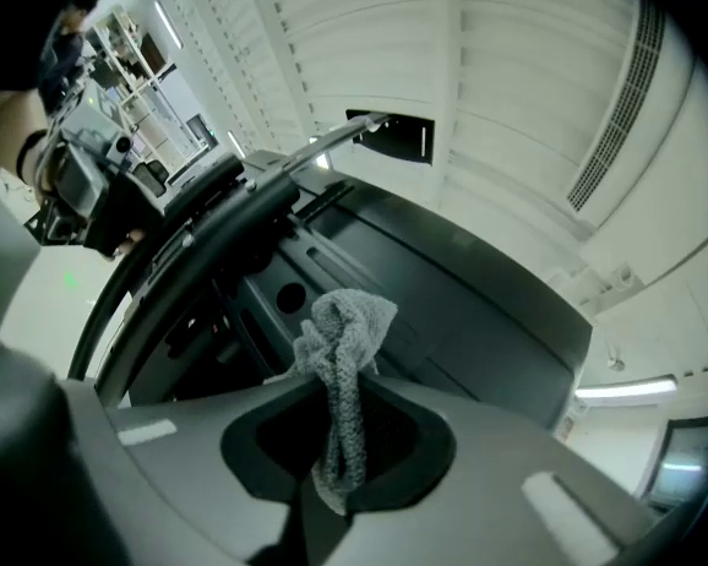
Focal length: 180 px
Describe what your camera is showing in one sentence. A tilted wide-angle view of a room shows a grey cloth held in the gripper in front of a large dark panel and dark curved bars, with a white ceiling above and a person's hand with a device on the left.
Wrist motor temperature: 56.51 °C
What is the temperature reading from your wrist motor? My wrist motor temperature reads 56.51 °C.
How far does the camera sit from the surface at (437, 156), in mm? Digits only. 1192
Is the grey cloth at pixel (342, 333) nearer the camera than the surface at (403, 143) is? Reply YES or NO. YES
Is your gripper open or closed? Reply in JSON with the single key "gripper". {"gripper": "closed"}
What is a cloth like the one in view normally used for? It is normally used for wiping or drying surfaces.
